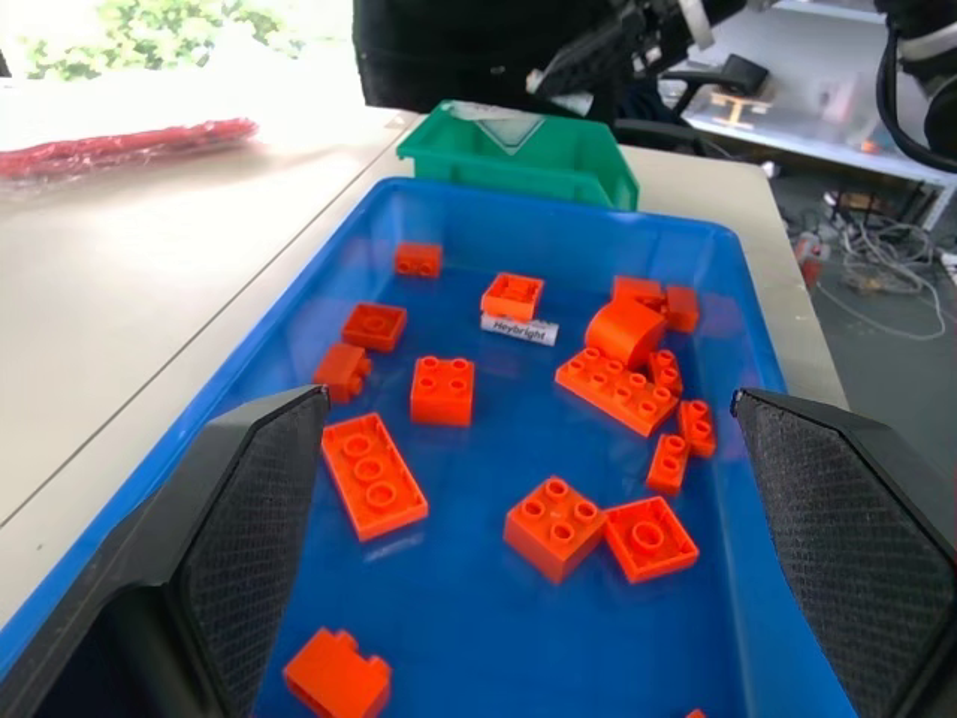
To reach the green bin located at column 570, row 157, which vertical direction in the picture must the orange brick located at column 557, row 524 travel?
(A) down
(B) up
(B) up

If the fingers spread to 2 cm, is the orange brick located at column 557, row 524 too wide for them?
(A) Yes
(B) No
(A) Yes

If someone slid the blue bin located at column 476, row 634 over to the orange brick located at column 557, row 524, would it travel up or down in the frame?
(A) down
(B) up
(B) up

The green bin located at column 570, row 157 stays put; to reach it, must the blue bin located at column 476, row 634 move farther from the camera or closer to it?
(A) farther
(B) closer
(A) farther

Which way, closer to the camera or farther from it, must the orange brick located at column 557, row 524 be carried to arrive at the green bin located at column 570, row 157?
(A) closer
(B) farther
(B) farther

